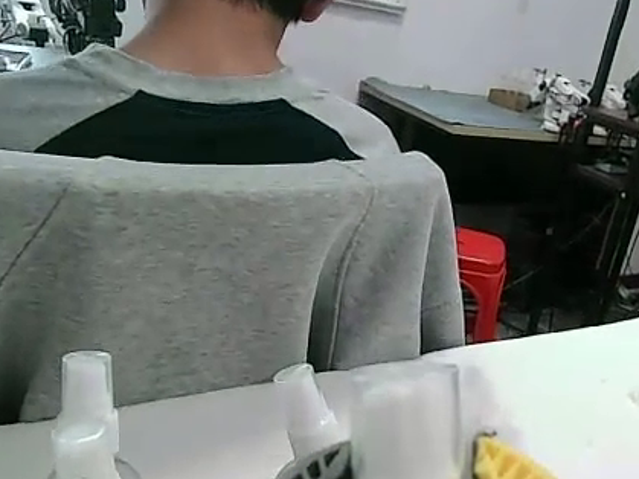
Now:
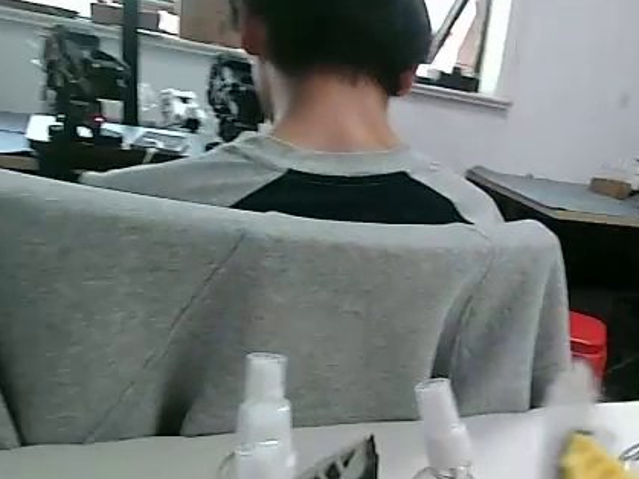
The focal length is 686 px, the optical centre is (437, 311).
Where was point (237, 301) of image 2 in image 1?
[67, 265]
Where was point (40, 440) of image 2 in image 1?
out of view
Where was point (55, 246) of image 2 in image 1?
out of view
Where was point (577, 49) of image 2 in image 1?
out of view
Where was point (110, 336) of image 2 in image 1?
out of view
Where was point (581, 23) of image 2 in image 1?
out of view
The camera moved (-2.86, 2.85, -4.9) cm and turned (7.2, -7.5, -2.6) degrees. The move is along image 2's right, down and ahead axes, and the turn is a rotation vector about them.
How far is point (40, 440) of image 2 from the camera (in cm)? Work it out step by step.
In image 1: out of view, so can't triangulate
Depth by eye ≈ 55.0 cm
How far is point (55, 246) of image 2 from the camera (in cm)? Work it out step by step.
In image 1: out of view, so can't triangulate
Depth by eye ≈ 49.2 cm
